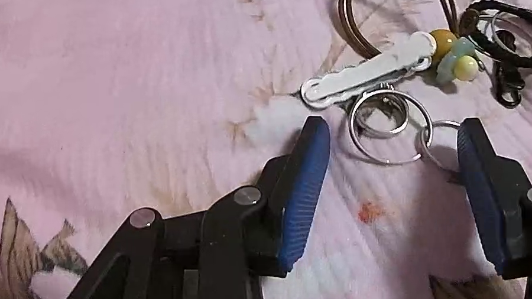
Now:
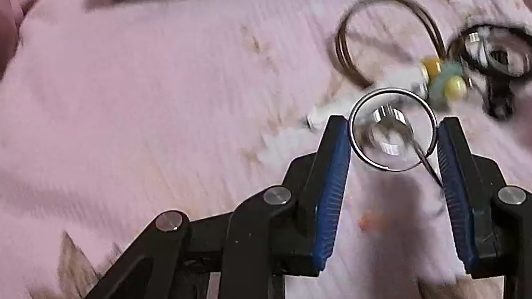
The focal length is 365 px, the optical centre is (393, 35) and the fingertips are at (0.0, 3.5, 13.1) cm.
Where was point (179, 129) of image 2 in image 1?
[154, 87]
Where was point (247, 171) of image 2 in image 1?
[232, 144]
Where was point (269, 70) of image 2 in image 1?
[264, 27]
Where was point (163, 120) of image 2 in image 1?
[136, 74]
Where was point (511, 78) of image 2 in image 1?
[520, 63]
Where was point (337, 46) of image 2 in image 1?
[340, 9]
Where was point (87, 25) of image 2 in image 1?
out of view
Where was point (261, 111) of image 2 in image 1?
[252, 74]
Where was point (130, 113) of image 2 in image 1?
[99, 63]
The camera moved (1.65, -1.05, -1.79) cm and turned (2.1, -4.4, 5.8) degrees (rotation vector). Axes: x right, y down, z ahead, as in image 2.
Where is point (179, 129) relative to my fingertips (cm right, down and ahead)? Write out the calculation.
In image 1: (154, 87)
Lens distortion: too large to triangulate
Estimated depth: about 13.1 cm
Right of the camera: about -9.0 cm
Down from the camera: about 4.0 cm
From the fingertips = (right, down, depth) - fingertips = (-9.0, 4.0, 13.1) - (0.0, 3.5, 13.1) = (-9.0, 0.5, 0.0) cm
Would closing now pinch that exact spot? no
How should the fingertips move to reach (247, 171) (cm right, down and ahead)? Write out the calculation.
In image 1: (232, 144)
Lens distortion: too large to triangulate
Estimated depth: about 12.1 cm
Right of the camera: about -5.4 cm
Down from the camera: about 5.0 cm
From the fingertips = (right, down, depth) - fingertips = (-5.4, 5.0, 12.1) - (0.0, 3.5, 13.1) = (-5.4, 1.5, -1.0) cm
Would closing now pinch that exact spot? no
